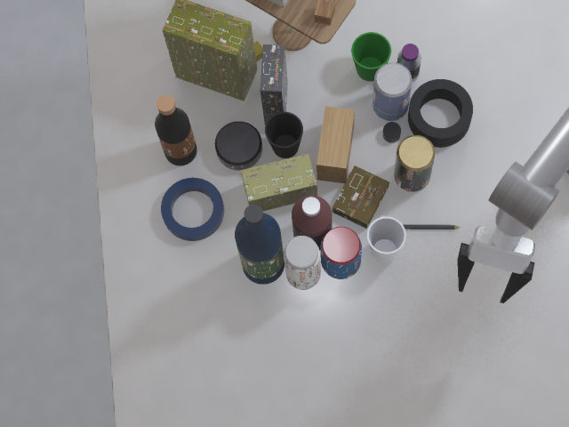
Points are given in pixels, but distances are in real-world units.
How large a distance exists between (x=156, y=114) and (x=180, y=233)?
0.801ft

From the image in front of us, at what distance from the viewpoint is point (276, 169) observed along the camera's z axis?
236.0 centimetres

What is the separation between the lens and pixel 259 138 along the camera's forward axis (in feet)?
7.94

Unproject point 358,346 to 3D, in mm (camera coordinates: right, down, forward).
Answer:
(129, 231, 2337)

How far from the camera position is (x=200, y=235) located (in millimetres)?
2382

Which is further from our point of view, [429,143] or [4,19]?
[4,19]

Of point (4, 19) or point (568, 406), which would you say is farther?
point (4, 19)

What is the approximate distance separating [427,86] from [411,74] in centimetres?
4.0

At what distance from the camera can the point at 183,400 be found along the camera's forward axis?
91.32 inches

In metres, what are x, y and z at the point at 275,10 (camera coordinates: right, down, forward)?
(-0.016, -0.354, 2.343)

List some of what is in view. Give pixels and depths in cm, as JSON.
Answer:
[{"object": "box", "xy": [360, 197], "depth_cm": 239.0}, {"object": "bottle", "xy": [411, 60], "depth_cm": 239.3}]

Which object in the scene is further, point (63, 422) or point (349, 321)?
point (63, 422)

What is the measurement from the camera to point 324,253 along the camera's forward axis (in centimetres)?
228.7

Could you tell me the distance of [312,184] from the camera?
2349mm

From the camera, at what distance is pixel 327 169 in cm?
236.5

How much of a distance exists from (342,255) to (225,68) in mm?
392

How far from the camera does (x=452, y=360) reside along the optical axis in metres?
2.32

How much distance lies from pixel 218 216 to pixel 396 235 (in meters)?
0.32
